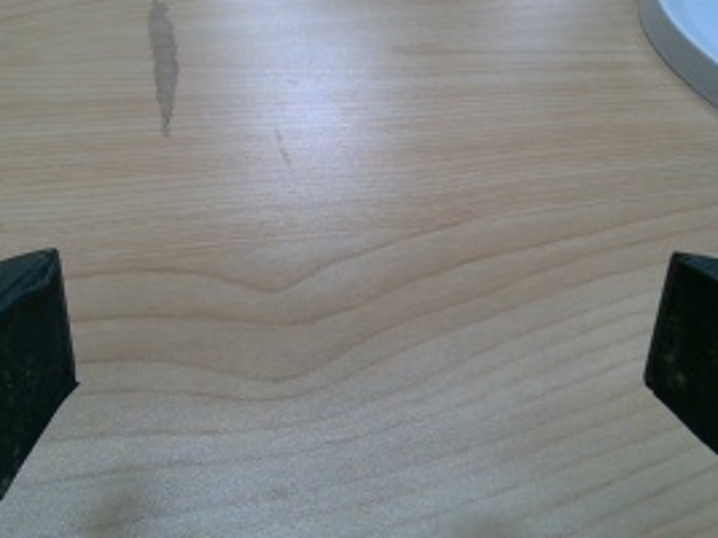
- Quick one: depth of the spot at pixel (17,404)? (Unit: cm)
- 7.4 cm.
- Need depth of the spot at pixel (450,178) from the camera. (Unit: cm)
- 18.4 cm.
- The spot at pixel (557,361) is how far from the spot at pixel (289,87)? (Unit: cm)
- 12.6 cm.
- Work out how far the spot at pixel (359,224) is from the camera's viewpoint. (Unit: cm)
- 16.5 cm.
